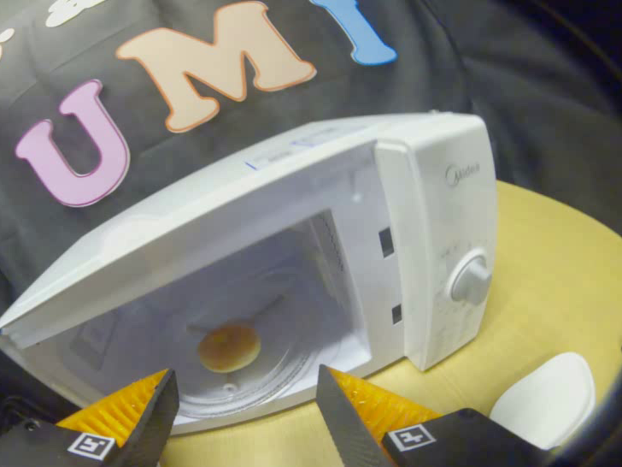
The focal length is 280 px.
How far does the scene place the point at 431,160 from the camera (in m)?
0.142

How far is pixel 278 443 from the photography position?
20.7cm

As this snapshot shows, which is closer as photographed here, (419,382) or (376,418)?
(376,418)

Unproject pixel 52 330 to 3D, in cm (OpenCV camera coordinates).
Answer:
(-18.3, 7.8, 11.8)

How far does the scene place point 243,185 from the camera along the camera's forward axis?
0.147m

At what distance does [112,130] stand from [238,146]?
281 millimetres

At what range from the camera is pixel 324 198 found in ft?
0.514

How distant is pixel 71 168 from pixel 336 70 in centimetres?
65.9

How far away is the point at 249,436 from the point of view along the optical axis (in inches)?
8.59

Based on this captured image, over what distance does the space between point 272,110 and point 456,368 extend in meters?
0.599

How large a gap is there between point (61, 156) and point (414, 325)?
70.6cm

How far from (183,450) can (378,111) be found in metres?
0.836

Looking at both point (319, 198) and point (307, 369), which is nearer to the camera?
point (319, 198)

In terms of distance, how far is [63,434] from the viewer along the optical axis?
3.4cm

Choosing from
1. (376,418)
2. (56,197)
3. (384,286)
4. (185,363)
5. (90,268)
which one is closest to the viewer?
(376,418)

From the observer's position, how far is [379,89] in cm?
60.2

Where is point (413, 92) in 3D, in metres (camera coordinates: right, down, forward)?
(0.313, -0.440, 0.628)

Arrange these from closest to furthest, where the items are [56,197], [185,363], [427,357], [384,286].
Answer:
[384,286]
[427,357]
[185,363]
[56,197]

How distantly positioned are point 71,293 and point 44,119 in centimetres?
58.7

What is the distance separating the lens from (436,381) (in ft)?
0.760

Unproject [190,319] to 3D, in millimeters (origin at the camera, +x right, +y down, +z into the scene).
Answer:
(-177, 148, 364)

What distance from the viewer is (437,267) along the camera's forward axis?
17.2 centimetres

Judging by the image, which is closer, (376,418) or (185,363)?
(376,418)
